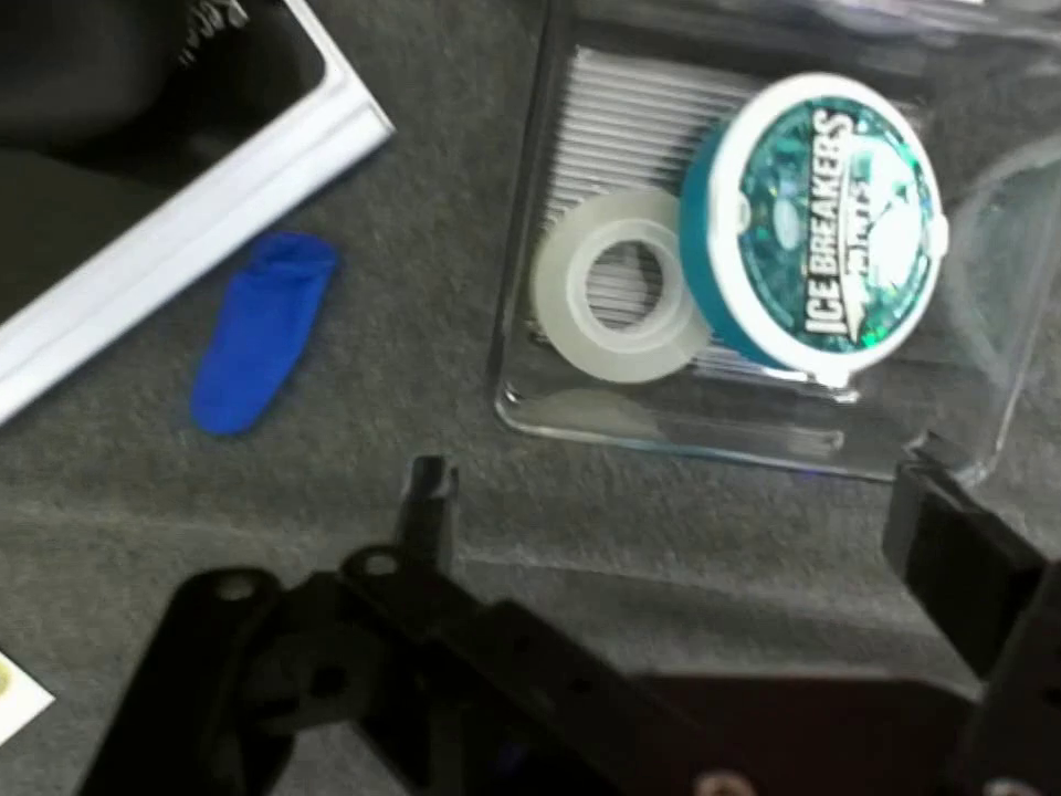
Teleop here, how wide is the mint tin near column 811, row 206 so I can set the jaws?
8.1 cm

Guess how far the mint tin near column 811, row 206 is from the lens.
21.8 cm

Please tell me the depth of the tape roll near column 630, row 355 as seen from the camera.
24.0 cm

